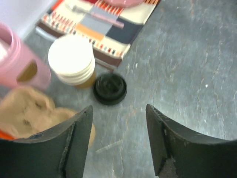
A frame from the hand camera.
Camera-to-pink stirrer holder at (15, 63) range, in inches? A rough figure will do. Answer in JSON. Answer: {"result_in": 11}
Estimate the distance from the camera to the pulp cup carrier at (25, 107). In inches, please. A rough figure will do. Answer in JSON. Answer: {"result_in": 14}
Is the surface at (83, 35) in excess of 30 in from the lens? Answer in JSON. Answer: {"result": false}
